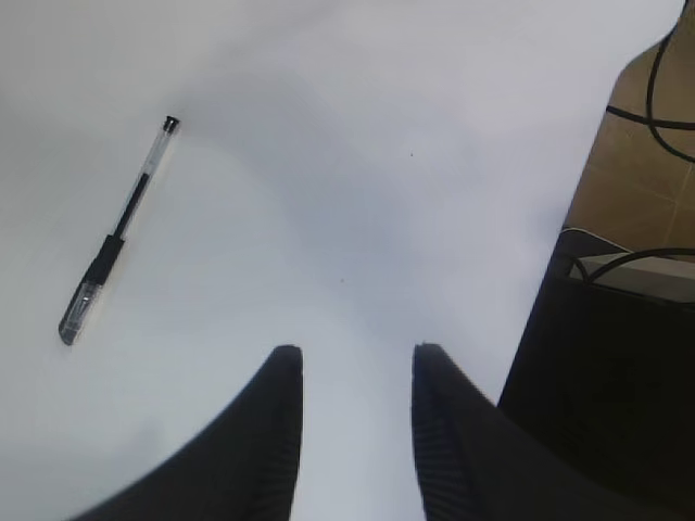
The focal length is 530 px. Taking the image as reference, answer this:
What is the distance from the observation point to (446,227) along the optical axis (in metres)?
0.327

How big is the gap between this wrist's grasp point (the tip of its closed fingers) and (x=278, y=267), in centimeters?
21.0

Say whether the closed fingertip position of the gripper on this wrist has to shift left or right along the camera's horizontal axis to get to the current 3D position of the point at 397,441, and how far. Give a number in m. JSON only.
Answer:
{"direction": "right", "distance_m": 0.026}

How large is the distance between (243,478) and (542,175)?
30.3 centimetres

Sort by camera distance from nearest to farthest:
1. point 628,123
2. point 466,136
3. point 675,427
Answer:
1. point 466,136
2. point 675,427
3. point 628,123

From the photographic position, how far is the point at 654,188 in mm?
1088

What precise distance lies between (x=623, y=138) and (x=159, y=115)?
1.028 metres

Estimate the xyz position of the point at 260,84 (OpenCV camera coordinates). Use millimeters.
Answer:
(-57, -102, 345)

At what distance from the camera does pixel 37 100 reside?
0.346 m

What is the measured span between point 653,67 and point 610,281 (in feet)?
2.103

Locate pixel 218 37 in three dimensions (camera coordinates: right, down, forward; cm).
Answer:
(-8.4, -13.4, 35.1)

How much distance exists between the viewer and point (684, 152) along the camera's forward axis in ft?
3.613

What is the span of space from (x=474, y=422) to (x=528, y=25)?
32.9cm

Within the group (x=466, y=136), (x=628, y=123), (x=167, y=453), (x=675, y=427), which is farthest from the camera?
(x=628, y=123)

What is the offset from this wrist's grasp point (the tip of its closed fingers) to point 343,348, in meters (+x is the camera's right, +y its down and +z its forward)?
(-0.005, 0.031, 0.195)

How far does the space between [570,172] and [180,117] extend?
247 mm

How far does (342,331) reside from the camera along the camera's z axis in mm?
317

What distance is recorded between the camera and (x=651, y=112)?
110.5cm

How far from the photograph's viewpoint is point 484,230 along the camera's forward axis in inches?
12.86

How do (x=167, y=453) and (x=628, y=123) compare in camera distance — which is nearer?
(x=167, y=453)

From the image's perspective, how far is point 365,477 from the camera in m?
0.303

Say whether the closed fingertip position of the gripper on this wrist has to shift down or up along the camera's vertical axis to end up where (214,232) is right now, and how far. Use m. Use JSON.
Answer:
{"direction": "up", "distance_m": 0.038}

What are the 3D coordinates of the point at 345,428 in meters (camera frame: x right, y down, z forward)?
(-0.001, 0.107, 0.308)

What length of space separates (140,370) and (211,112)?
16.4 centimetres

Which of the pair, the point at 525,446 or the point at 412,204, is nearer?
the point at 525,446

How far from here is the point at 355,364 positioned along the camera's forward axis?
12.36 inches

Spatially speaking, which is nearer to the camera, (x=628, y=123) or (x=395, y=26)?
(x=395, y=26)
